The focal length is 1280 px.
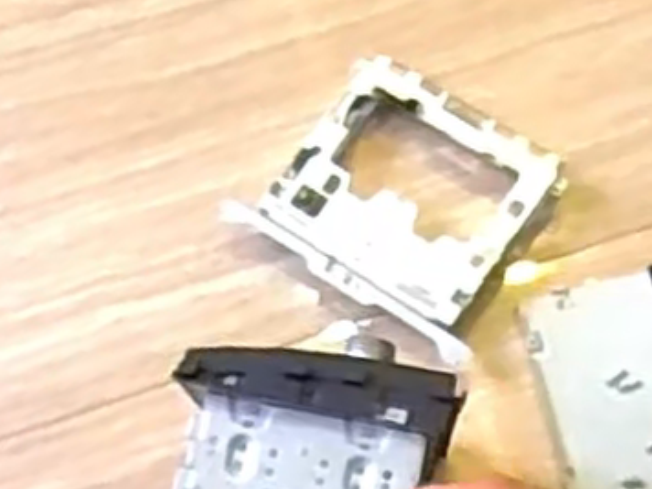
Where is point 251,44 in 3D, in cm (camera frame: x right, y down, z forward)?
(-4.8, -13.1, 86.5)

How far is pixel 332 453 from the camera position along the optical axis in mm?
548

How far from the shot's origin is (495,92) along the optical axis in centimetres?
82.5

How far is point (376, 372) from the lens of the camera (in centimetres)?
53.9

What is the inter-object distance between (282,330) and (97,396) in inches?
4.59

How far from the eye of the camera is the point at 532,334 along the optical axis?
2.500ft

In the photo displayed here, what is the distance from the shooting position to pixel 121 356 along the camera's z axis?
78.1 cm

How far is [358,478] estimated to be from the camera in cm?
54.5

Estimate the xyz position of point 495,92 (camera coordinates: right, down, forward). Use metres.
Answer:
(0.109, -0.097, 0.825)

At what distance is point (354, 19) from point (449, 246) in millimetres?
191

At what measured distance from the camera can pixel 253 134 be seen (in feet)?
2.752

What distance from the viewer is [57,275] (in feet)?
2.675

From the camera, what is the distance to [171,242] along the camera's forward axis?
81.3 centimetres

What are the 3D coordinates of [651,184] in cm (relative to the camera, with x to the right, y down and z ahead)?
(20.2, -3.7, 78.6)
